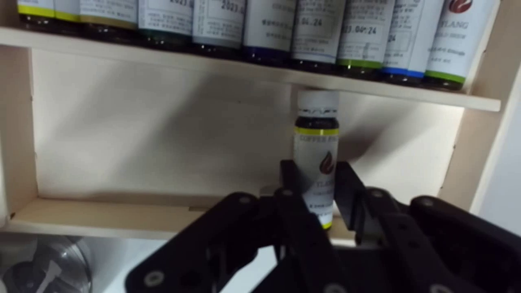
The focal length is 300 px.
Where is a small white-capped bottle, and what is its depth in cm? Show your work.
Pixel: (318, 148)
Opposite edges: (292, 158), (336, 160)
Apparent size = sqrt((336 - 292)**2 + (160 - 158)**2) = 44 px
Real size ~ 2.3 cm
Distance = focal length * real size / apparent size = 300 * 2.3 / 44 = 15.7 cm
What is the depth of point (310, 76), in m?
0.140
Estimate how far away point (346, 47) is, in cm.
14.5
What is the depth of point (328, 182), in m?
0.159
